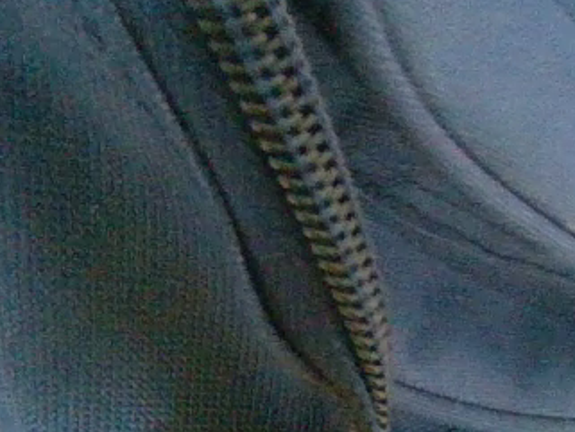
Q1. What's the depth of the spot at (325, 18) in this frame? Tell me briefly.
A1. 9.7 centimeters, roughly.

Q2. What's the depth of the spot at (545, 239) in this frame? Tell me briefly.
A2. 13.1 centimeters, roughly.

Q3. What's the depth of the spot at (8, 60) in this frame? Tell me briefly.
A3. 8.1 centimeters, roughly.

